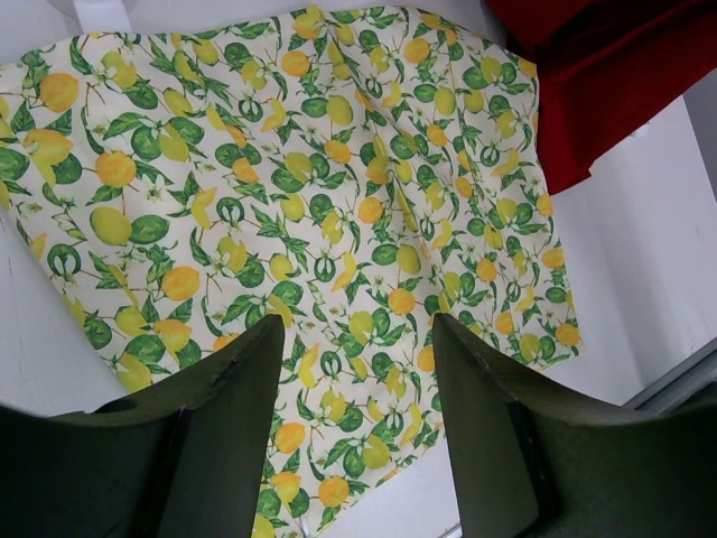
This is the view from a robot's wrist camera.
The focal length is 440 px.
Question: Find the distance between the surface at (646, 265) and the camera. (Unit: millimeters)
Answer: It's 493mm away.

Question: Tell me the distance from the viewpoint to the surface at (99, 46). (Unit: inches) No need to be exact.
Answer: About 10in from the camera.

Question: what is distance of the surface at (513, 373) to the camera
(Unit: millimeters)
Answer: That's 92mm.

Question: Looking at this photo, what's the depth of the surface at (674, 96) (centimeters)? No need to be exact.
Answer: The camera is 36cm from the surface at (674, 96).

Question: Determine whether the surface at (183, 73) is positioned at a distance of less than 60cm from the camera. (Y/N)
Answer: Y

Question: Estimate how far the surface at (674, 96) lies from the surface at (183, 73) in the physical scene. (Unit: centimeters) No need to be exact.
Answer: Straight line: 38cm.

